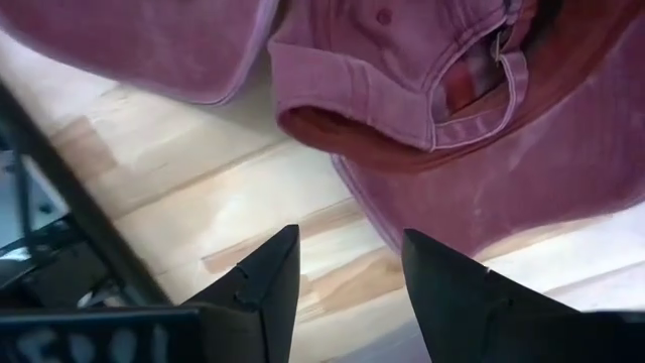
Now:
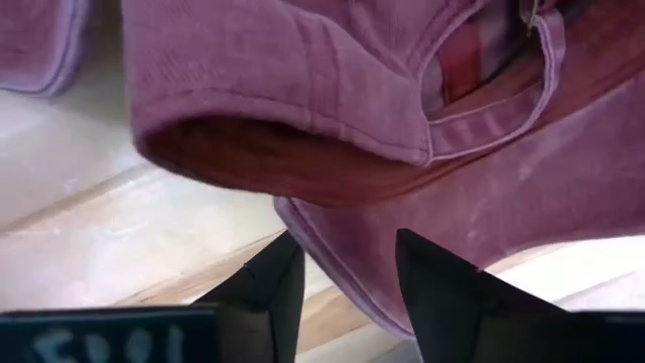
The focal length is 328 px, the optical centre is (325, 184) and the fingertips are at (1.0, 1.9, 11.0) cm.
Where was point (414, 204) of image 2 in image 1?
[428, 181]
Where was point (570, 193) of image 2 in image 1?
[554, 177]
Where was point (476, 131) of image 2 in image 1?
[468, 130]
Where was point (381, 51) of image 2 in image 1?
[402, 79]
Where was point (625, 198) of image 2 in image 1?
[594, 180]
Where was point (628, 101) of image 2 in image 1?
[576, 107]
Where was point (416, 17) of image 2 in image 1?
[427, 58]
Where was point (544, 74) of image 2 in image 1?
[509, 90]
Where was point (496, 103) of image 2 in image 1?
[485, 112]
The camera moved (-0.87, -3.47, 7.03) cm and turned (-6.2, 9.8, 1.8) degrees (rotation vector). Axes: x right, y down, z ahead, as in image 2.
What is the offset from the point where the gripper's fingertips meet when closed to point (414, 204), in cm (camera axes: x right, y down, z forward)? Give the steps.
Match in image 1: (428, 181)
Lens distortion: small
With the camera's turn undone = (428, 181) rotated by (6.2, -9.8, -1.8) degrees = (369, 144)
Parallax in y = 144 - 204 = -60 px
Pixels from centre = 144 - 184 = -40 px
Depth = (focal length · move down - pixels from centre · move ahead) / parallax = (328 · (-3.47) - (-40) · 7.03) / (-60) = (-1138.16 - (-281.2)) / (-60) = -856.96 / (-60) = 14.3 cm
Right of the camera = (x - centre x) · depth / focal length = (414 - 325) · 14.3 / 328 = 3.9 cm
Down from the camera = (y - centre y) · depth / focal length = (204 - 184) · 14.3 / 328 = 0.9 cm
From the fingertips = (right, down, depth) - fingertips = (3.9, 0.9, 14.3) - (1.0, 1.9, 11.0) = (2.9, -1.0, 3.3) cm
Would closing now pinch that exact spot? no
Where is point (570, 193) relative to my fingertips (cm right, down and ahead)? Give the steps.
Match in image 1: (554, 177)
Lens distortion: small
With the camera's turn undone = (554, 177) rotated by (6.2, -9.8, -1.8) degrees = (480, 138)
Parallax in x = 480 - 570 = -90 px
Pixels from centre = 480 - 325 = 155 px
Depth = (focal length · move right - pixels from centre · move ahead) / parallax = (328 · (-0.87) - 155 · 7.03) / (-90) = (-285.36 - 1089.65) / (-90) = -1375.01 / (-90) = 15.3 cm
Right of the camera ≈ 11.6 cm
Down from the camera ≈ 0.4 cm
From the fingertips = (right, down, depth) - fingertips = (11.6, 0.4, 15.3) - (1.0, 1.9, 11.0) = (10.6, -1.5, 4.3) cm
Would closing now pinch that exact spot? no
